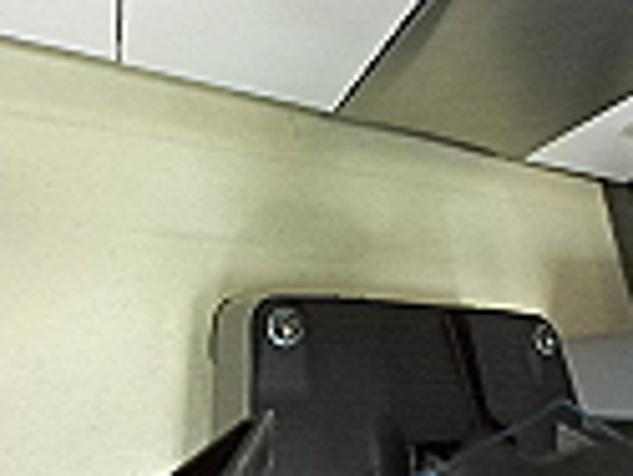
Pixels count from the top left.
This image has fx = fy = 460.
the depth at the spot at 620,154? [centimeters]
131 centimeters
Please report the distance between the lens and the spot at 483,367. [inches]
31 inches
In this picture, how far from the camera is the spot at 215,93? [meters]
1.08 meters
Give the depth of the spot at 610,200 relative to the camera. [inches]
61 inches
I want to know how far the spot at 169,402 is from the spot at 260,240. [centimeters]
37 centimeters
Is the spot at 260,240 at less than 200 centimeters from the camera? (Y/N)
Y
